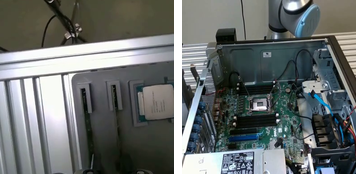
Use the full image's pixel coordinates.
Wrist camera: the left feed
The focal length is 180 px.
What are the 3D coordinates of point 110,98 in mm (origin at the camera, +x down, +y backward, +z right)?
(13, -205, 28)

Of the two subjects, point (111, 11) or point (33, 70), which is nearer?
point (33, 70)

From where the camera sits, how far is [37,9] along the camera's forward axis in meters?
1.099

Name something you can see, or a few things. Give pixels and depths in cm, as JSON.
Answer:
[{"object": "loose processor", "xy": [158, 102], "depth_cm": 21.0}]

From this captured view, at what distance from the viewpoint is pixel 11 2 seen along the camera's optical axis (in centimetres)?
111.4

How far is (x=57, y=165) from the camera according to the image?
24.6cm

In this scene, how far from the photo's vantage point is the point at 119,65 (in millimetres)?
233

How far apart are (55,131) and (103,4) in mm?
1024

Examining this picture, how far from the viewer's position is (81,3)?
43.21 inches

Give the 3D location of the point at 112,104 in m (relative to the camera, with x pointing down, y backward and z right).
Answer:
(0.021, -0.205, 0.029)

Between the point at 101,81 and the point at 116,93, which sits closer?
the point at 116,93

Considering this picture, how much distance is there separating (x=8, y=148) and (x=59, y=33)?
923mm

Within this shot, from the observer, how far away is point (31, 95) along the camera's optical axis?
0.248m

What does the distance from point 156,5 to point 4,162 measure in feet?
3.751

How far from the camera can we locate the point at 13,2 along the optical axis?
1113mm

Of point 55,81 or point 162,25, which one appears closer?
point 55,81

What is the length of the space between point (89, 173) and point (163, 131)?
16.0 centimetres

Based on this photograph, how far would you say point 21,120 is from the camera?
25.0 cm
